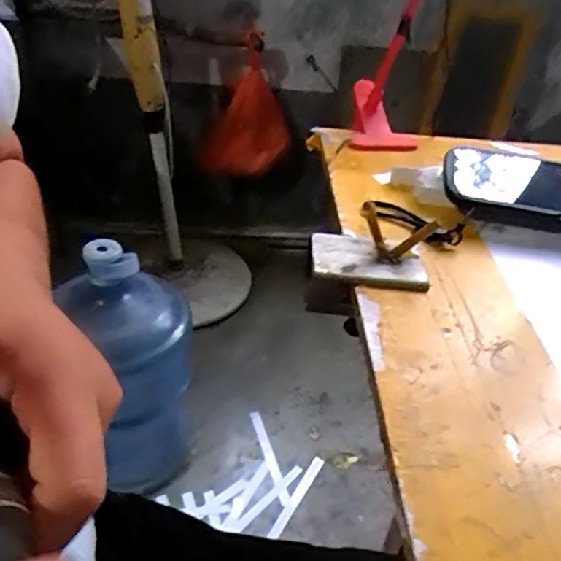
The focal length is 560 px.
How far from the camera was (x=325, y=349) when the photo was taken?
1.378 m

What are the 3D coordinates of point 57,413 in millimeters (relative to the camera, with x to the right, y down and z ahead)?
(-67, 40, 167)

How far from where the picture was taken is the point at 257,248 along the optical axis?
161.1 centimetres

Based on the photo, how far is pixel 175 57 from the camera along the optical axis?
4.832 feet

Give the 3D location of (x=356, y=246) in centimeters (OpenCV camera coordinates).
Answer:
(5.6, -2.5, 41.9)

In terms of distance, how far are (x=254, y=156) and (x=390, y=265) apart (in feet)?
4.062

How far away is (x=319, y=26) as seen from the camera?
4.706 feet

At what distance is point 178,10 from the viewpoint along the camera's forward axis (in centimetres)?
141.2

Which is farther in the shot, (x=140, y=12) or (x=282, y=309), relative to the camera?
(x=282, y=309)

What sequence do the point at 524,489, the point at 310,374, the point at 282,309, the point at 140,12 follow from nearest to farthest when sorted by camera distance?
the point at 524,489 < the point at 140,12 < the point at 310,374 < the point at 282,309

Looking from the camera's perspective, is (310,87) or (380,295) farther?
(310,87)

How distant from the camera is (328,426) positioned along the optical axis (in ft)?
3.942

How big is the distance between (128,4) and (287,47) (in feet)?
1.511

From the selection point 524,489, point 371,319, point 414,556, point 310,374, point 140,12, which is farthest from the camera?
point 310,374

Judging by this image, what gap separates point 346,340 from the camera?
1.373 m

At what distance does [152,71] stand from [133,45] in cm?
6.1

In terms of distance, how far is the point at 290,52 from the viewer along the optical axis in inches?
57.53

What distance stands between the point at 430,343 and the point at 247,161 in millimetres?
1320

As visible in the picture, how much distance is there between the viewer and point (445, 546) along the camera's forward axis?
0.242m

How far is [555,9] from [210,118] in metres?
0.945

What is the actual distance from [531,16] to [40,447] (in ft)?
5.190

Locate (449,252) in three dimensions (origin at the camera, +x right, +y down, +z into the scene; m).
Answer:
(0.131, -0.021, 0.439)

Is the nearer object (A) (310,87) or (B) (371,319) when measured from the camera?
(B) (371,319)
